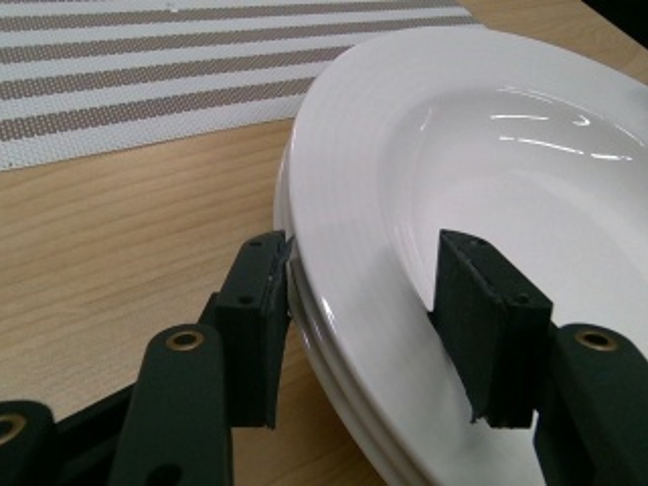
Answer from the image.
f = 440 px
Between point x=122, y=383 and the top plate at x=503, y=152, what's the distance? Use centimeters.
16.7 centimeters
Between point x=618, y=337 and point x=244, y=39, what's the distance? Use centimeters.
22.4 centimeters
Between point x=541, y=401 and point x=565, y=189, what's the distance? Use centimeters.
14.7 centimeters
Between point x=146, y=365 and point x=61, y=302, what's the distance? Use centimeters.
8.8 centimeters
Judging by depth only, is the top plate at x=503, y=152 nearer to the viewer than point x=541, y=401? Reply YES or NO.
NO
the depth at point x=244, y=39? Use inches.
9.1 inches
